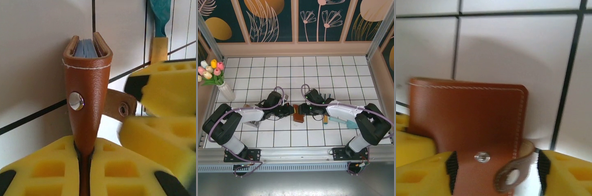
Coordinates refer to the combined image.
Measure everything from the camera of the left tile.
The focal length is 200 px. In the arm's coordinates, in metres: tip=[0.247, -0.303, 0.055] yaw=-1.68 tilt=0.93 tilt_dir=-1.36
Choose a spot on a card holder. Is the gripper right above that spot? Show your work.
Card holder: at (85, 82)
Going straight down, the gripper lands at: (24, 121)
Gap right in the image ~ -0.015 m, after correcting for the viewing angle (in raw pixels, the point is right of the landing spot)
Gap up in the image ~ 0.036 m
Image right, in the arm's axes = (cos(yaw), sin(yaw)) = (cos(-1.68), sin(-1.68)) = (-0.109, -0.994)
Image up, in the arm's axes = (-sin(yaw), cos(yaw)) = (0.994, -0.109)
Move = gap right * image right + gap up * image up = -0.015 * (-0.109, -0.994) + 0.036 * (0.994, -0.109) = (0.037, 0.011) m
Goal = tip + move = (0.247, -0.303) + (0.037, 0.011) = (0.284, -0.292) m
Distance to move = sqrt(0.037**2 + 0.011**2) = 0.039 m
Lined up (within 0.02 m)? 0.039 >= 0.02, so no
